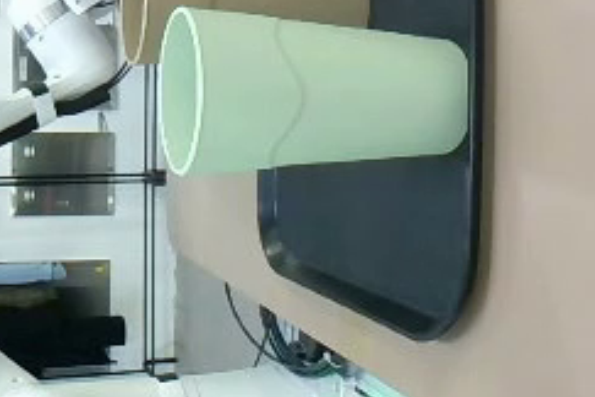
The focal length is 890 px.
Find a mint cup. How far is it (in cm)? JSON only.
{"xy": [263, 91], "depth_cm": 42.4}
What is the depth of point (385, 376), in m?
0.576
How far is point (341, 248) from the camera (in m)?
0.637
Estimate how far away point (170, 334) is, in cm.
437.7
